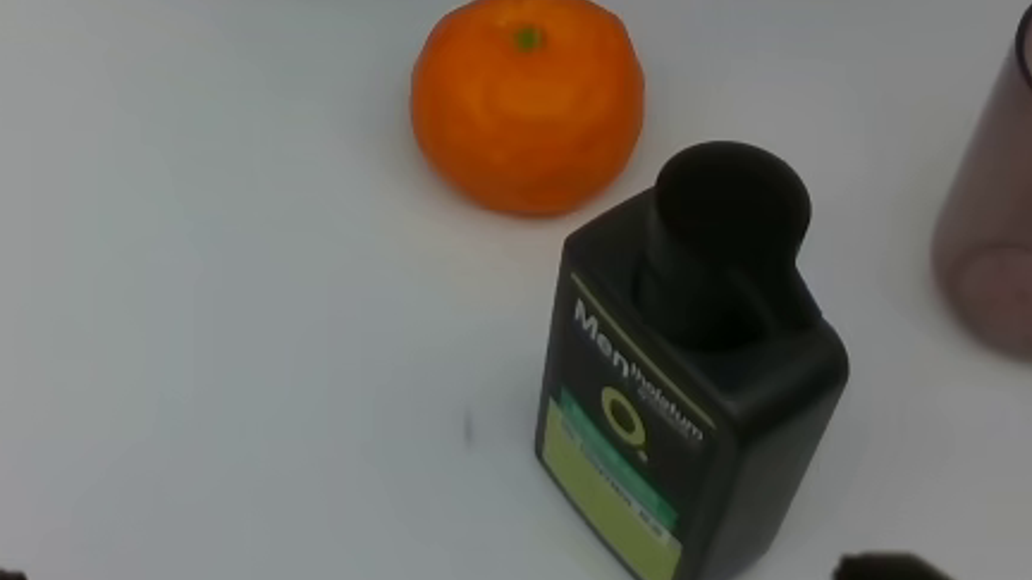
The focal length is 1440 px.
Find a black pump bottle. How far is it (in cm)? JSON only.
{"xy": [693, 390], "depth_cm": 31.6}
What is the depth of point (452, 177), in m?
0.456
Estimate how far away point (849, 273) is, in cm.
45.5
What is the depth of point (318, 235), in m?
0.462
